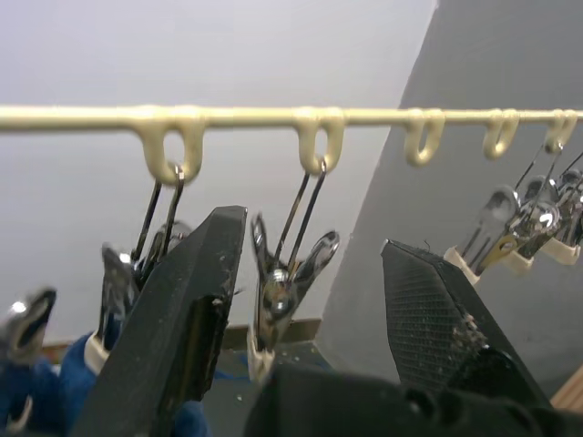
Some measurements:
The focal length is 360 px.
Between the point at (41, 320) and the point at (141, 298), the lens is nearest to the point at (141, 298).
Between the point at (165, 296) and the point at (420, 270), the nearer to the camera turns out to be the point at (165, 296).
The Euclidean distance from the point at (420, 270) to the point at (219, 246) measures 0.05 meters.
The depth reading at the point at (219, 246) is 0.08 meters.
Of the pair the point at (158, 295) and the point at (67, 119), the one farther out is the point at (67, 119).
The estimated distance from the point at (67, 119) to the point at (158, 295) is 0.06 meters.
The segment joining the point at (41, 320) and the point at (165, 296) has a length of 0.08 meters.
